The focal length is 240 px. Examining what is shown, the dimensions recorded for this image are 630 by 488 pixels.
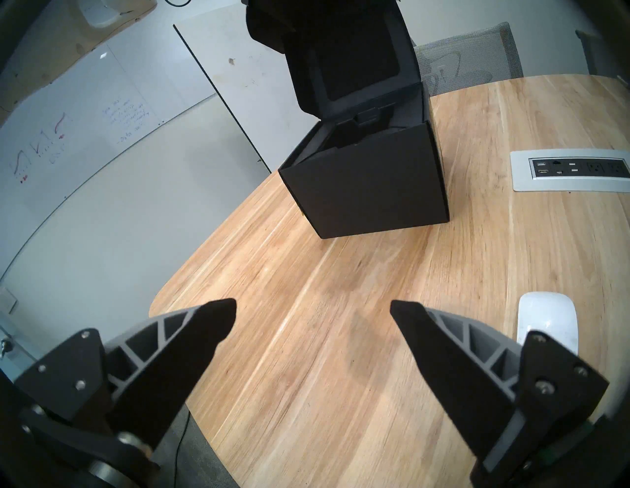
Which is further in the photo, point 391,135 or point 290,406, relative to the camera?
point 391,135

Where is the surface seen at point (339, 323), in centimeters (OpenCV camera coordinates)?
(3.5, 11.0, 30.2)

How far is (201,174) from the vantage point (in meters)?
1.92

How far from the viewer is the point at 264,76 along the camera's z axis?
78.58 inches

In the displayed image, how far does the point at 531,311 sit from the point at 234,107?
7.016ft

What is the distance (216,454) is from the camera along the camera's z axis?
0.24m

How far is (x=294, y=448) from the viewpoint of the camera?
0.21 m

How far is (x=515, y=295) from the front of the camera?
21.8 cm

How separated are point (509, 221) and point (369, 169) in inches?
7.82

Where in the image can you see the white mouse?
[546,320]

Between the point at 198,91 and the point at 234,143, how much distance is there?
52.3 centimetres

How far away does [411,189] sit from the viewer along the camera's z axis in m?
0.32

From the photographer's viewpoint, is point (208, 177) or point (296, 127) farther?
point (296, 127)

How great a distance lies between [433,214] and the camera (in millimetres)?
335

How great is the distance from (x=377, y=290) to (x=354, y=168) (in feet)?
0.55

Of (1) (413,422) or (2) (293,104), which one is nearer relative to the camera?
(1) (413,422)

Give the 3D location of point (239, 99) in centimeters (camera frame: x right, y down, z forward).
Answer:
(-58.9, -112.4, 184.8)

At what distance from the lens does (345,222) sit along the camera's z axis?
40.2cm
